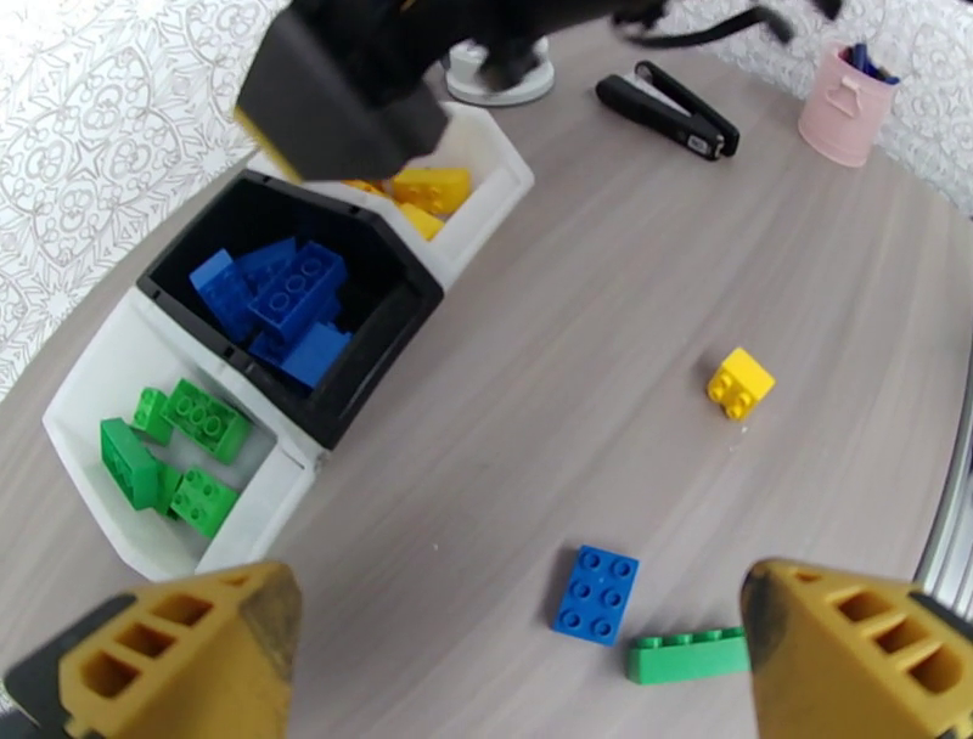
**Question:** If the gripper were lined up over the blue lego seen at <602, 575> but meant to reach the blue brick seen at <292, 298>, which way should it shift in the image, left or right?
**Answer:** Left

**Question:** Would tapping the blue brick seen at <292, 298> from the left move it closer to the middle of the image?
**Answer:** Yes

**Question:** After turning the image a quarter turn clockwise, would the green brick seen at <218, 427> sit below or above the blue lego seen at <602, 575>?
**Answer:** Above

